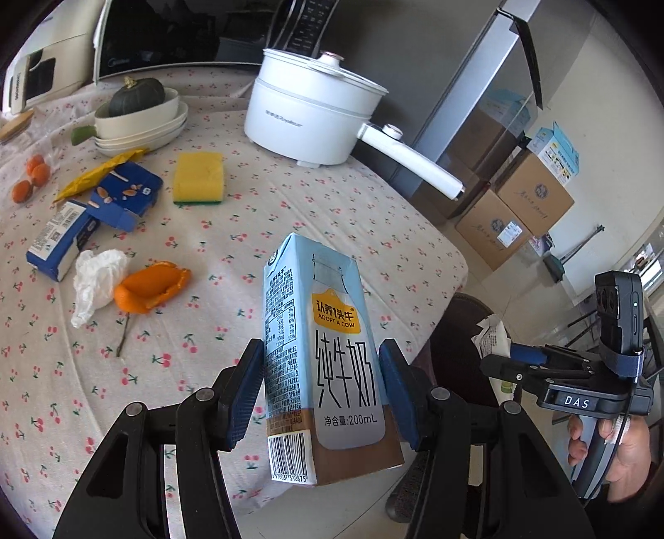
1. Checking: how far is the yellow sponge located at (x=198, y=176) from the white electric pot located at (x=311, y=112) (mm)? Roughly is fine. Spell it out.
One hundred ninety-eight millimetres
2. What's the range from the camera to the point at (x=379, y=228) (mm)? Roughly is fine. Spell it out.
Three hundred seventy-one millimetres
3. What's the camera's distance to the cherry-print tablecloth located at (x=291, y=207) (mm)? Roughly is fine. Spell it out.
Three hundred twenty-three millimetres
